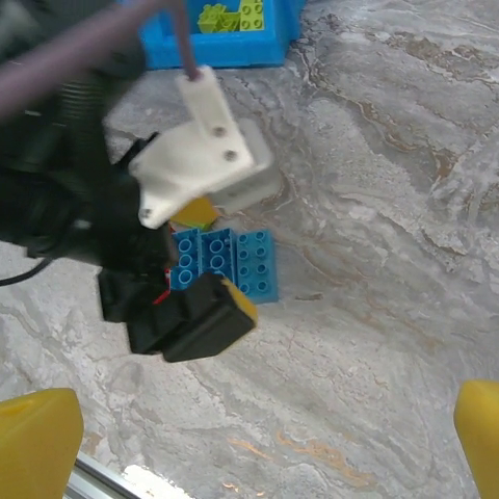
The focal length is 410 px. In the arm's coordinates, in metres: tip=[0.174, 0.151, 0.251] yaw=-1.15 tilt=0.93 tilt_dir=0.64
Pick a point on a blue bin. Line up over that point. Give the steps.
Blue bin: at (281, 31)
Spot straight below the gripper: (359, 433)
Gap right in the picture ≈ -0.032 m
Gap up in the picture ≈ 0.398 m
Picture right, in the arm's axes = (cos(yaw), sin(yaw)) = (cos(-1.15), sin(-1.15)) = (0.408, -0.913)
Picture up, in the arm's axes = (-sin(yaw), cos(yaw)) = (0.913, 0.408)
Move = gap right × picture right + gap up × picture up = -0.032 × (0.408, -0.913) + 0.398 × (0.913, 0.408) = (0.350, 0.192) m
Target = tip + move = (0.174, 0.151) + (0.350, 0.192) = (0.524, 0.343) m
Length of the move = √(0.350² + 0.192²) = 0.399 m
Lined up to begin with (within 0.02 m)? 0.399 ≥ 0.02, so no
